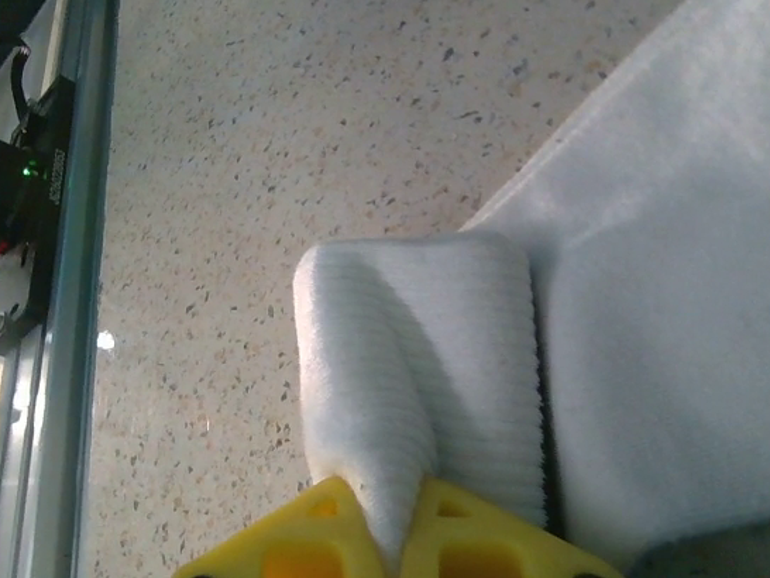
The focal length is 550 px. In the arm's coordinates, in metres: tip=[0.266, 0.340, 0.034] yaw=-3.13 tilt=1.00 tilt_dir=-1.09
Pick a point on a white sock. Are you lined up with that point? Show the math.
White sock: pixel (639, 305)
Spot straight below the gripper: (467, 518)
Offset right in the picture ~ 0.040 m
Offset up in the picture ~ 0.036 m
Picture right, in the arm's axes = (cos(yaw), sin(yaw)) = (cos(-3.13), sin(-3.13)) = (-1.000, -0.012)
Picture up, in the arm's axes = (-sin(yaw), cos(yaw)) = (0.012, -1.000)
Move = offset right * picture right + offset up * picture up = 0.040 * (-1.000, -0.012) + 0.036 * (0.012, -1.000) = (-0.040, -0.036) m
New position = tip + move = (0.266, 0.340) + (-0.040, -0.036) = (0.226, 0.304) m
Length of the move = sqrt((-0.040)**2 + (-0.036)**2) = 0.054 m
Lined up (within 0.02 m)? 0.054 >= 0.02, so no
